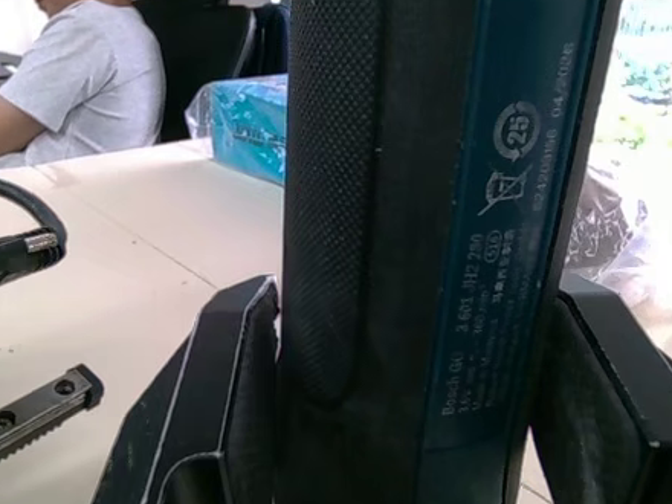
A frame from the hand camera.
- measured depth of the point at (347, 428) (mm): 75
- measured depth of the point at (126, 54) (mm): 925
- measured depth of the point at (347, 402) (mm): 74
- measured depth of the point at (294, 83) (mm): 69
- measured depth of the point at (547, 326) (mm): 76
